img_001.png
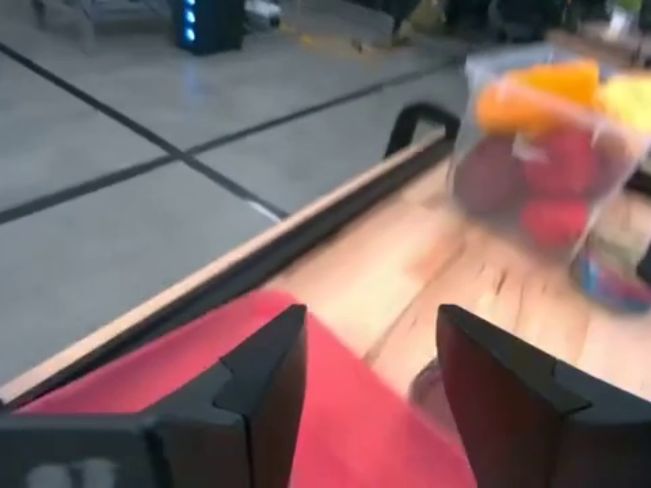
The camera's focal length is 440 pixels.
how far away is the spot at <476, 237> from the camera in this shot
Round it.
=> 0.4 m.
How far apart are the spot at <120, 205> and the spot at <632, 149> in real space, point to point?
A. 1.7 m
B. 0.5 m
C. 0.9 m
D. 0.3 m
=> A
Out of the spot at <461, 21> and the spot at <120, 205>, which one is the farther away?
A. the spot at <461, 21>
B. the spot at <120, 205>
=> A
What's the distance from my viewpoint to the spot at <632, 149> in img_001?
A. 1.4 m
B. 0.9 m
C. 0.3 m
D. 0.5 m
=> C
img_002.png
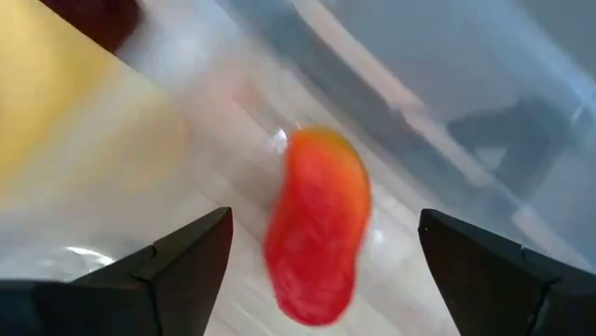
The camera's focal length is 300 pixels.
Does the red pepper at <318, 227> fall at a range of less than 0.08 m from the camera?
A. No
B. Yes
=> A
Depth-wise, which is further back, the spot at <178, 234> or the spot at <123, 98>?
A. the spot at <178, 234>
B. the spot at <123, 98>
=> B
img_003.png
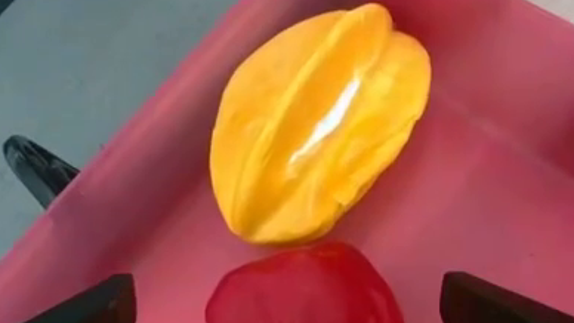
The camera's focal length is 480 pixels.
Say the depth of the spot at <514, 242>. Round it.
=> 0.2 m.
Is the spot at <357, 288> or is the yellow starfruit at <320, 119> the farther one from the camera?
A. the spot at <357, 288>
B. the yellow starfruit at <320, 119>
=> B
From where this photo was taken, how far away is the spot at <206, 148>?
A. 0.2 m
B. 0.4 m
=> A
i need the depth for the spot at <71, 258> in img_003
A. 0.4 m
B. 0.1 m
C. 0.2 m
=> C
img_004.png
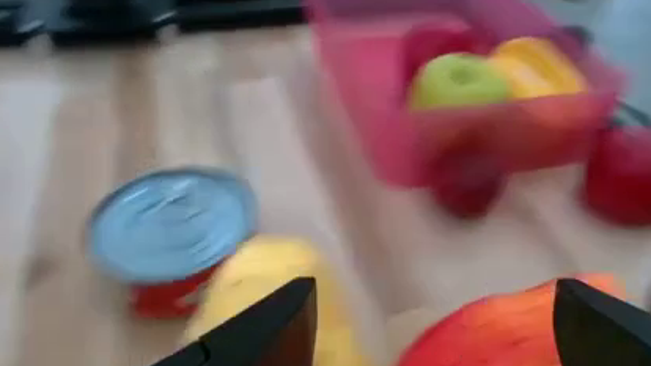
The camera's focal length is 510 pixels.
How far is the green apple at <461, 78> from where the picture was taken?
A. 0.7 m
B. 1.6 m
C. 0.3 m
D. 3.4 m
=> C
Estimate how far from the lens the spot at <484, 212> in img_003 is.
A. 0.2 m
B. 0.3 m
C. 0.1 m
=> A
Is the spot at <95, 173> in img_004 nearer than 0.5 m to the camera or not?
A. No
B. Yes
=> B
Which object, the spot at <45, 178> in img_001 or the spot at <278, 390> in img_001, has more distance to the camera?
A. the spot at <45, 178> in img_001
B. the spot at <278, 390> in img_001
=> A
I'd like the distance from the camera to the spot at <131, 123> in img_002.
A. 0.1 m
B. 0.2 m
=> B
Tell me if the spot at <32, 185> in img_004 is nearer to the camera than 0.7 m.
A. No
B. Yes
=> B
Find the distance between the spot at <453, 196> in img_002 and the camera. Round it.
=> 0.2 m.
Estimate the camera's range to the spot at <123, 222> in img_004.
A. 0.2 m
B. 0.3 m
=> B
